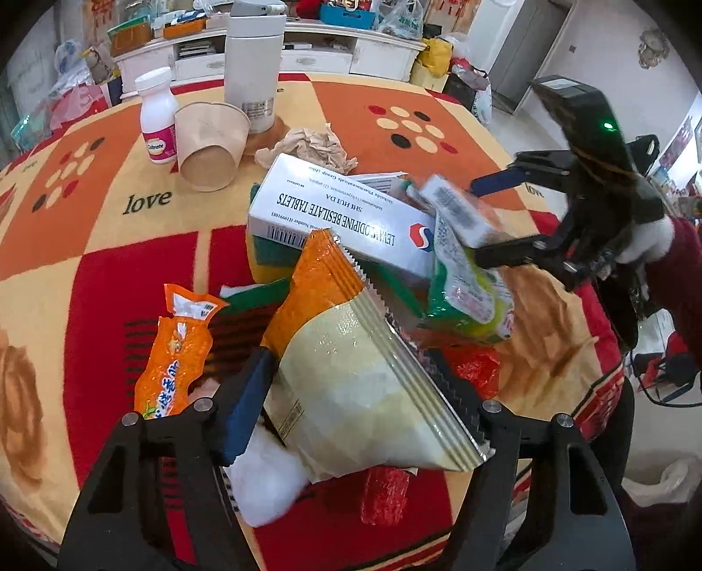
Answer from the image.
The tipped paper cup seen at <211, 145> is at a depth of 19.5 cm.
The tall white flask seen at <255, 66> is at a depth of 20.8 cm.
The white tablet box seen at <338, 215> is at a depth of 14.2 cm.
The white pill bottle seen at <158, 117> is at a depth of 19.3 cm.
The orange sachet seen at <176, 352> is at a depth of 13.8 cm.
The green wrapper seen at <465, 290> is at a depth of 14.3 cm.
